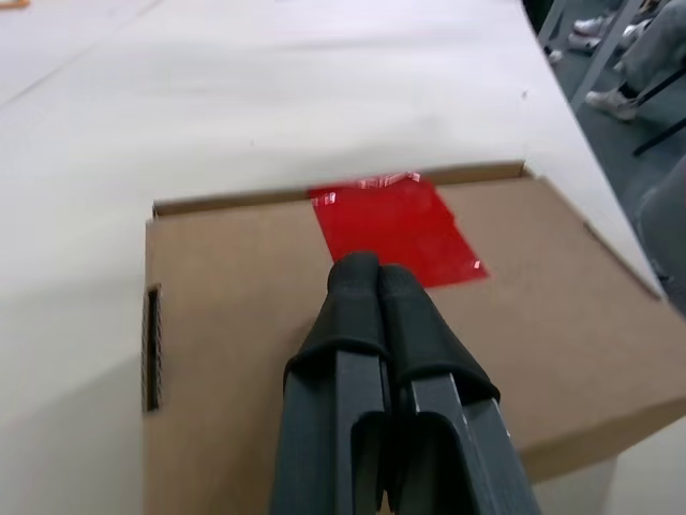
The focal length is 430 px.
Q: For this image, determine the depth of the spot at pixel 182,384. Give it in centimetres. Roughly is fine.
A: Around 9 centimetres.
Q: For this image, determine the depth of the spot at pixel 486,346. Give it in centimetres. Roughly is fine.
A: Around 11 centimetres.
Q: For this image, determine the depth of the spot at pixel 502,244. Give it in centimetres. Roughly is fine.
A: Around 14 centimetres.
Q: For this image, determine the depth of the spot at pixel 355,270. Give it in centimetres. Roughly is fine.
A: Around 9 centimetres.
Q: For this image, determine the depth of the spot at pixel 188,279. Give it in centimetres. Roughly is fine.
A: Around 12 centimetres.
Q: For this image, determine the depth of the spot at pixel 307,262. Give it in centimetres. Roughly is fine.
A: Around 12 centimetres.
